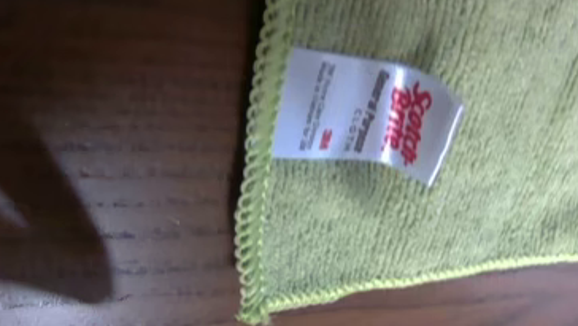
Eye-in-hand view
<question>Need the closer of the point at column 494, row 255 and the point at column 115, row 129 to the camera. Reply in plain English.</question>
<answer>Looks like the point at column 115, row 129.</answer>
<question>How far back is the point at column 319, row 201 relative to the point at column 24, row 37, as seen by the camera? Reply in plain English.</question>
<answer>I'd say 3.2cm.</answer>
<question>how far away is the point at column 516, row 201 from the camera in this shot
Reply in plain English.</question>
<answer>13.9cm.</answer>
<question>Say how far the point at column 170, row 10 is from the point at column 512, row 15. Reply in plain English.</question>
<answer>Straight line: 7.4cm.</answer>
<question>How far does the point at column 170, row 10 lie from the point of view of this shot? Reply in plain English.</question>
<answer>I'd estimate 8.6cm.</answer>
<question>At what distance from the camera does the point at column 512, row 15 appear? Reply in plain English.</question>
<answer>Estimated at 11.5cm.</answer>
